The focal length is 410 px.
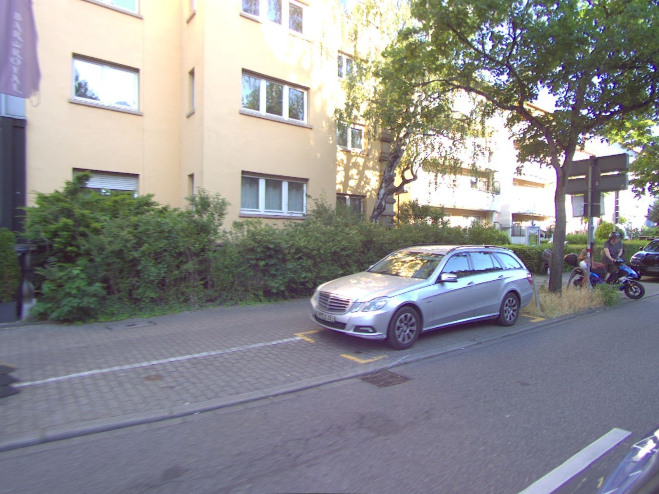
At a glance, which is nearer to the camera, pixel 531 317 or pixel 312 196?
pixel 531 317

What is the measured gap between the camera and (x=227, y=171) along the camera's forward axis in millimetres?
11932

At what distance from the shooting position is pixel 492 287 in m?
7.45

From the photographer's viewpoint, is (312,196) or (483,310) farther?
(312,196)

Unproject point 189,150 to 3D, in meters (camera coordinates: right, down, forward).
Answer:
(-4.30, -2.83, 12.36)

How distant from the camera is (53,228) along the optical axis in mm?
7835

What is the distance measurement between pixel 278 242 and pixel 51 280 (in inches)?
187

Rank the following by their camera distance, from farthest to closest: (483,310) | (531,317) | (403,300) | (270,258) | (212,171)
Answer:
(212,171) → (270,258) → (531,317) → (483,310) → (403,300)

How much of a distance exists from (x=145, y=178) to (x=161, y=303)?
5.39 meters

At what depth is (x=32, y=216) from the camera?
26.2 feet

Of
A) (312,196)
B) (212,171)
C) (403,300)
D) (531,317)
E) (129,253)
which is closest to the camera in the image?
(403,300)

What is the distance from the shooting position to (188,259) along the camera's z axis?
31.1 feet

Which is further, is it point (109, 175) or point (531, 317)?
point (109, 175)

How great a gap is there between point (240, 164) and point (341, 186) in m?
6.04

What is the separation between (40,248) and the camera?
8329 millimetres

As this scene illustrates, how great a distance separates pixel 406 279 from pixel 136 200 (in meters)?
7.64

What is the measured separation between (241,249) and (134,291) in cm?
246

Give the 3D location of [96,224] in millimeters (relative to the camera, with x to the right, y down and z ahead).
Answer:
(-4608, -423, 7941)

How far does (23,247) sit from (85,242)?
1.02 m

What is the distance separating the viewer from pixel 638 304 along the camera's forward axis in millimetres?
10457

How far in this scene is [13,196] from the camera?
10209mm

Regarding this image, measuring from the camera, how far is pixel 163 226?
8.34 meters

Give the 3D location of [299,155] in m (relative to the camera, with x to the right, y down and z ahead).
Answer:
(-1.01, -2.92, 13.52)
